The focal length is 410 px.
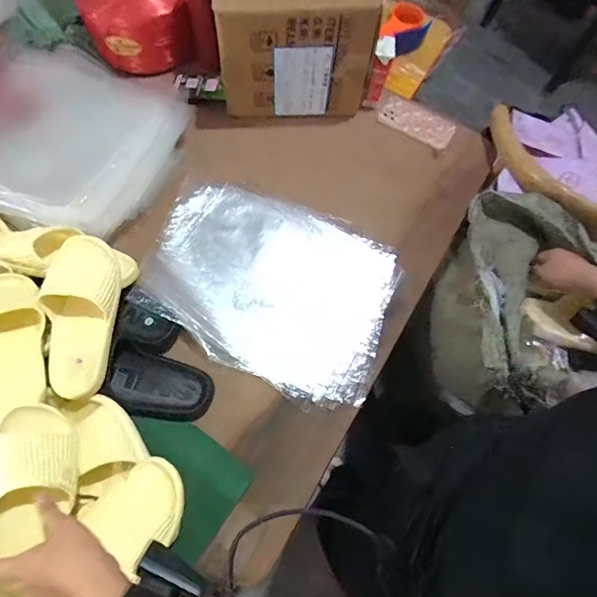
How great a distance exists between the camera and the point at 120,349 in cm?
66.1

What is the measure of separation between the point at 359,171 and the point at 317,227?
169 millimetres

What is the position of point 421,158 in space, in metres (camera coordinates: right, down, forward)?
(0.253, -0.288, 0.848)

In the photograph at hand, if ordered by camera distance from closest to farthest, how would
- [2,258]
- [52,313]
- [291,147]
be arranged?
[52,313], [2,258], [291,147]

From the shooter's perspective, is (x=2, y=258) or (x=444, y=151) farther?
(x=444, y=151)

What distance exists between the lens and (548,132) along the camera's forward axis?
1.040 m

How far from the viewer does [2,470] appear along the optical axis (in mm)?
470

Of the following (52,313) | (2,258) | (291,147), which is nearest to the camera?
(52,313)

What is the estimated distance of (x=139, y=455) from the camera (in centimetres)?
58.5

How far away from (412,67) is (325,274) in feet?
1.739

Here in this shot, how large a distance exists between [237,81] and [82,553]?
75.1cm

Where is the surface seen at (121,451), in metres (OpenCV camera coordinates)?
(-0.246, 0.213, 0.575)

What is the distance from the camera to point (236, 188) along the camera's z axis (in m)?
0.790

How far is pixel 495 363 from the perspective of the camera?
1.757 ft

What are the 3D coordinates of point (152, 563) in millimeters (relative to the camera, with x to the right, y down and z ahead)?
(-143, 259, 406)

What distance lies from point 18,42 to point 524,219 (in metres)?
1.232

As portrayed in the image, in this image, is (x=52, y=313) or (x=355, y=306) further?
(x=355, y=306)

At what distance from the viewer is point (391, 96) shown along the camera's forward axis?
2.864ft

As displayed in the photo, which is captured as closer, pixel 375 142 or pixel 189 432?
pixel 189 432

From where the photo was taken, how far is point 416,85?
3.025ft

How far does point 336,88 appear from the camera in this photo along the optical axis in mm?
804

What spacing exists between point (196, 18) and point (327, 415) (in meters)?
0.760

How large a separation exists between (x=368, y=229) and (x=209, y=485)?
58.4cm
